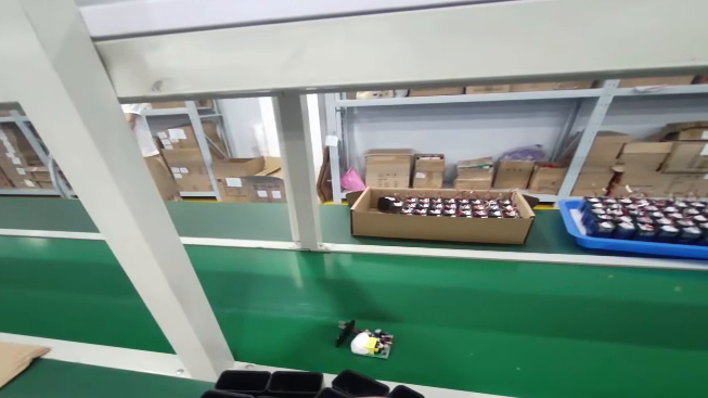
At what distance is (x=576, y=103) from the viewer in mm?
3121

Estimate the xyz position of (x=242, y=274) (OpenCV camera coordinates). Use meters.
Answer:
(-0.234, 0.207, 0.671)

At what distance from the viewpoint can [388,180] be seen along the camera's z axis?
3.293 metres

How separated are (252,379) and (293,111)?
1.823 ft

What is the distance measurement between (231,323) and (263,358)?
0.118m

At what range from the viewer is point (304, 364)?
390 mm

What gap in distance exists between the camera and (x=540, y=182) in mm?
3190

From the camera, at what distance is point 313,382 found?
30.7 cm

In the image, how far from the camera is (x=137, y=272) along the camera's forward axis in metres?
0.280

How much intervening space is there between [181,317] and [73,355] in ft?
0.914

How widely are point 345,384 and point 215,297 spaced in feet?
1.245

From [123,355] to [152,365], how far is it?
0.057 meters

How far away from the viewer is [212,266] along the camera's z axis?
2.336 feet

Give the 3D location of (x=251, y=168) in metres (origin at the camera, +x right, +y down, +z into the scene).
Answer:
(-0.996, -0.366, 3.451)

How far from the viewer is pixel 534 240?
793 millimetres

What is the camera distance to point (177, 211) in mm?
2281

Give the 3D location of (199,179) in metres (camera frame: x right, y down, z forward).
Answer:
(-1.551, -0.236, 3.496)
